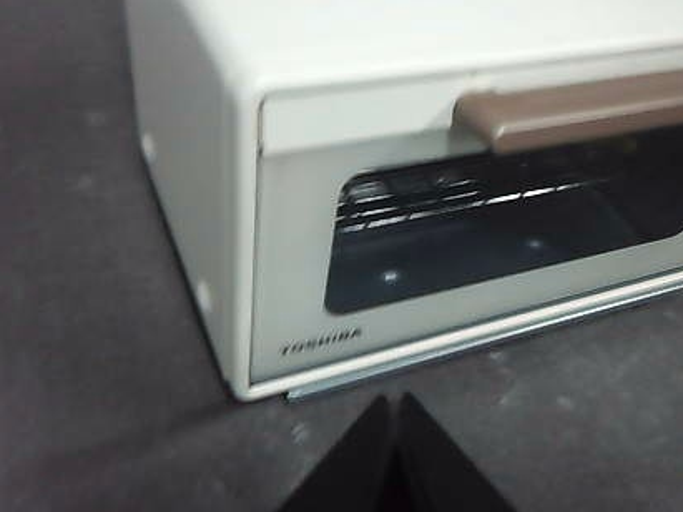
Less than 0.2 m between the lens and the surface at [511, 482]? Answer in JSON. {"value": false}
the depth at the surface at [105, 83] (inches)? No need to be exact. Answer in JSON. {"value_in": 23}
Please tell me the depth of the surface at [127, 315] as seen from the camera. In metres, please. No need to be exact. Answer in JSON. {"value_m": 0.43}
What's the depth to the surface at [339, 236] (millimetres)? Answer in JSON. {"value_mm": 323}
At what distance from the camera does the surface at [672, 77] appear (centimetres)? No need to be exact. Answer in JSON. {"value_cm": 30}
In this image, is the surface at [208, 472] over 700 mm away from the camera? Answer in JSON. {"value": false}
